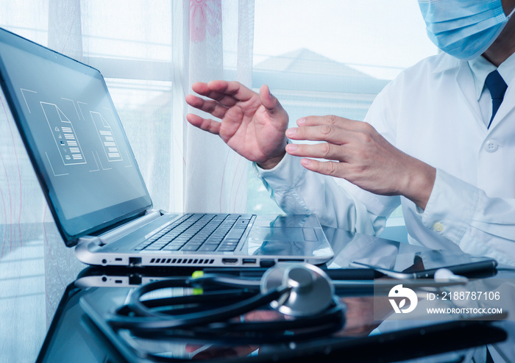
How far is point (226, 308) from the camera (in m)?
0.253
